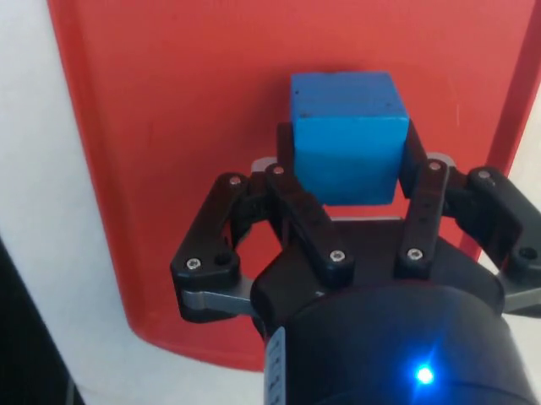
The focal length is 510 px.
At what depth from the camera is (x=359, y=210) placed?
1.171 ft

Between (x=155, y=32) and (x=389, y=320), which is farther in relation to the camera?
(x=155, y=32)

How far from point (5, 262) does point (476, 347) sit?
1.324 metres

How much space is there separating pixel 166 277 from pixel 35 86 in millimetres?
166

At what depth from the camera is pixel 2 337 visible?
4.213ft

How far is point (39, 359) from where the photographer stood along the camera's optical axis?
1281mm

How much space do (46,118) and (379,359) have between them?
0.280 m

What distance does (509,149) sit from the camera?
0.315m

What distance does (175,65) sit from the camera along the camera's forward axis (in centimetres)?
29.1

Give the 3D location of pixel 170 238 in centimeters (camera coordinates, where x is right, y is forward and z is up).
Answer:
(-7.4, 37.3, -1.9)

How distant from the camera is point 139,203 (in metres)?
0.353

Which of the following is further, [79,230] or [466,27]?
[79,230]

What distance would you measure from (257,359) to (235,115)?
217 millimetres

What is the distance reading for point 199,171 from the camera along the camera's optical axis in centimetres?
33.6

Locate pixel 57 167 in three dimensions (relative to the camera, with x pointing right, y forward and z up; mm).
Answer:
(-140, 339, 29)

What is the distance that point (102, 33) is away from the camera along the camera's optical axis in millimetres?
280

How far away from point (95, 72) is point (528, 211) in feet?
0.774

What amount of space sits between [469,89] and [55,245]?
0.990 feet

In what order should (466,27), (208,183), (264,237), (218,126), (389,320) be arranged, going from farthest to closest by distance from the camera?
(264,237) → (208,183) → (218,126) → (466,27) → (389,320)

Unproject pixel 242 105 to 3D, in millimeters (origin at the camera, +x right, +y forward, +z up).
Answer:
(-18, 306, 63)

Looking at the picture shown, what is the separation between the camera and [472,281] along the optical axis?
13.5cm

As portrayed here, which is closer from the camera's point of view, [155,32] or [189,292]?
[189,292]

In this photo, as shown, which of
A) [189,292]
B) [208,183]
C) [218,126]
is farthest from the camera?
[208,183]
